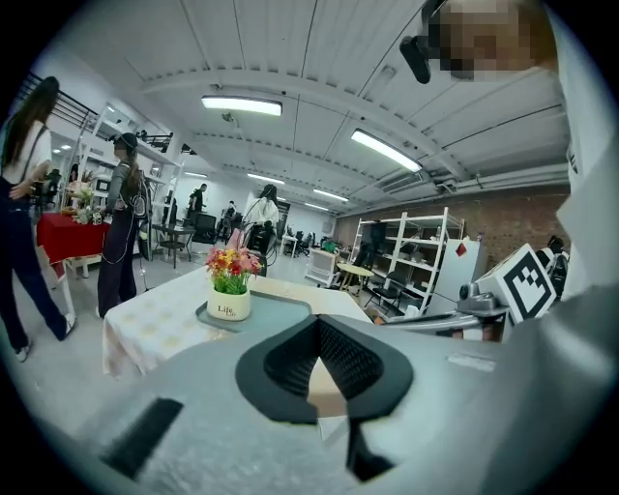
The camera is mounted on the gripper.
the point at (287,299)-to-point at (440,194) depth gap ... 1.79 m
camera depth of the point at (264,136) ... 2.64 m
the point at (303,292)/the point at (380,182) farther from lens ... the point at (380,182)
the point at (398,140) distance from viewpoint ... 1.85 m
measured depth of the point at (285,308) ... 0.50 m
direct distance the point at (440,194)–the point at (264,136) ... 3.89 m
